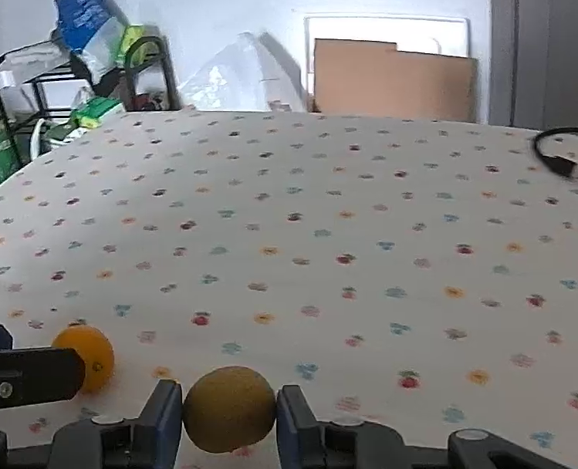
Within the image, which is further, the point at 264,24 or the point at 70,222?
the point at 264,24

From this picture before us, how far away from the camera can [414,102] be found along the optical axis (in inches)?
59.80

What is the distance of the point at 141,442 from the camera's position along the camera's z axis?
0.317 ft

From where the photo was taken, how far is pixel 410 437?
0.179 metres

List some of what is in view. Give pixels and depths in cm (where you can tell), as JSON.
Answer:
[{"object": "orange", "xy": [88, 356]}, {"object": "brownish-yellow fruit", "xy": [229, 409], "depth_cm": 12.9}]

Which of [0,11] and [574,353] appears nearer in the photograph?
[574,353]

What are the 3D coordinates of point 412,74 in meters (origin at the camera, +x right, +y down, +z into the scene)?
(0.336, -0.430, 1.490)

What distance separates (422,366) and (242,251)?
110 mm

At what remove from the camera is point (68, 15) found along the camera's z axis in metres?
1.555

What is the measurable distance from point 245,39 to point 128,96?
0.447 metres

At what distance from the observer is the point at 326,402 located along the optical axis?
19.6cm

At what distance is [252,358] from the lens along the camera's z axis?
0.217m

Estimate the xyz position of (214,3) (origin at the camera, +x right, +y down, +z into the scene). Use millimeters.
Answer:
(-214, -705, 1649)

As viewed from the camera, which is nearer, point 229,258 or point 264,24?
point 229,258

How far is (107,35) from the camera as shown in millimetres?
1647

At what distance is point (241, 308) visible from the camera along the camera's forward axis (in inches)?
9.55

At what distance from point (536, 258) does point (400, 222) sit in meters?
0.071

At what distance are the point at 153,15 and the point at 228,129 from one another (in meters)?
1.519
